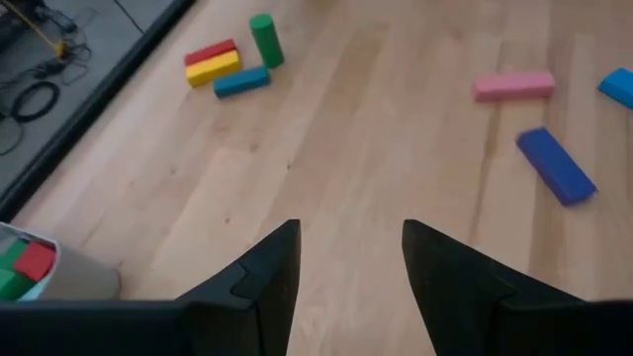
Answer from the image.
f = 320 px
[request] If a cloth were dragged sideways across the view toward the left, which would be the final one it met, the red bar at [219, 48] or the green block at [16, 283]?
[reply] the green block
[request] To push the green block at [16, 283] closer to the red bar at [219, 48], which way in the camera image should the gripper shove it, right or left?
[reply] right
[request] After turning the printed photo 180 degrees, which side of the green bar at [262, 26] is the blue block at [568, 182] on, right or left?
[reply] left
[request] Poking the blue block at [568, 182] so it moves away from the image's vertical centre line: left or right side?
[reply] left
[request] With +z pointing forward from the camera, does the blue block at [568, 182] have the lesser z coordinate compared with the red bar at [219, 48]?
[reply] yes
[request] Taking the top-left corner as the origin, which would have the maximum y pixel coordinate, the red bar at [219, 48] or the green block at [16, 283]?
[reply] the green block
